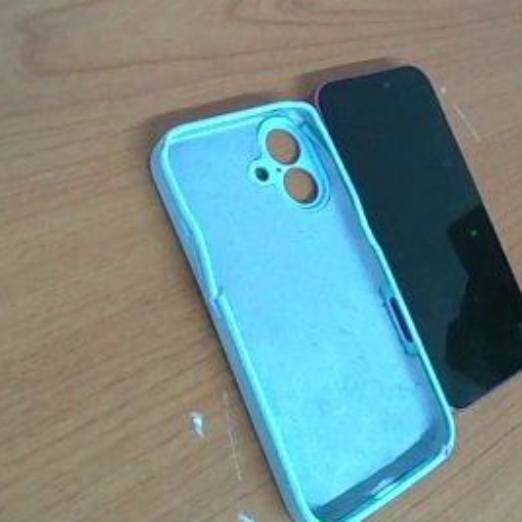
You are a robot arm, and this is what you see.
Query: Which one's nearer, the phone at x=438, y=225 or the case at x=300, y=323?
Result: Of the phone at x=438, y=225 and the case at x=300, y=323, the shallower in depth is the case.
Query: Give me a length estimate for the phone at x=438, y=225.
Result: At full length, the phone at x=438, y=225 measures close to 14.4 cm.
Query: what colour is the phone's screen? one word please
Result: black
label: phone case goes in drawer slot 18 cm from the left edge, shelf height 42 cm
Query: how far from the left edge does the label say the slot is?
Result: the label says it's 18 cm from the left edge.
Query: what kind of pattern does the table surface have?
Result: wood grain lines
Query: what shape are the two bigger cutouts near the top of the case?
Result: round, like circles
